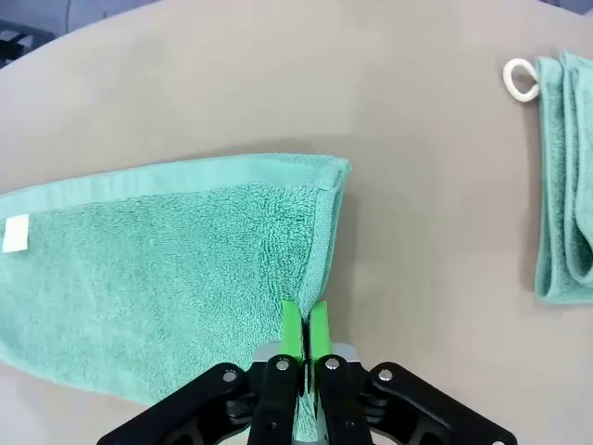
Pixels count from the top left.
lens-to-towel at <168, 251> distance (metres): 0.190
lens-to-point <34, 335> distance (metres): 0.212
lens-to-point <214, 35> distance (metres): 0.195
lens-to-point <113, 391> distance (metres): 0.207
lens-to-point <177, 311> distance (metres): 0.192
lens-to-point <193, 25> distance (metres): 0.195
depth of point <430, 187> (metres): 0.193
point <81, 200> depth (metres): 0.203
